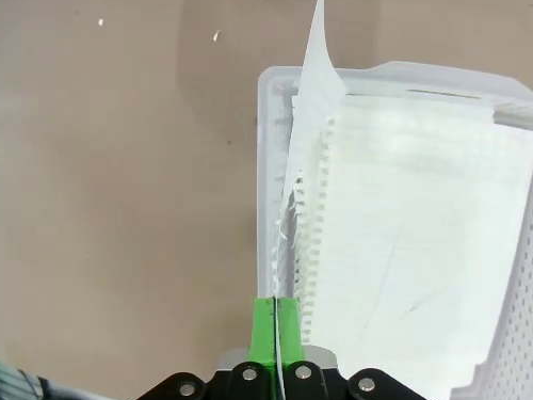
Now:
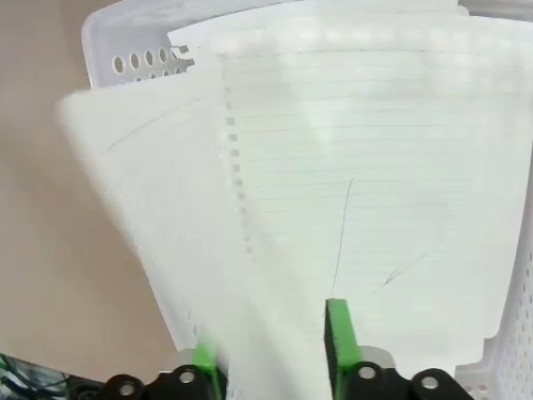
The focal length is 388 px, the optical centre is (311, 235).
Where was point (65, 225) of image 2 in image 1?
[131, 235]
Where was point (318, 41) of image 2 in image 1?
[397, 126]
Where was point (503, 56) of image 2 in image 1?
[513, 152]
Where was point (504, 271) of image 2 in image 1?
[496, 306]
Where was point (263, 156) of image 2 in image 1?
[340, 202]
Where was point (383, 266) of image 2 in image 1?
[411, 296]
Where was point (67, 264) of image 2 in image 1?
[119, 272]
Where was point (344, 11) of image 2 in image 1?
[420, 109]
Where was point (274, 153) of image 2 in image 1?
[349, 201]
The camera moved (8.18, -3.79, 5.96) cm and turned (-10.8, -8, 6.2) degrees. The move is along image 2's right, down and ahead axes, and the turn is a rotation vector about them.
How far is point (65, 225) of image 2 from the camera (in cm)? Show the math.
Same point in image 1: (131, 235)
Lens distortion: too large to triangulate
Estimated depth ≈ 26.4 cm
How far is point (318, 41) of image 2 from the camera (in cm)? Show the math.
Same point in image 1: (397, 126)
Lens distortion: too large to triangulate
Estimated depth ≈ 17.5 cm
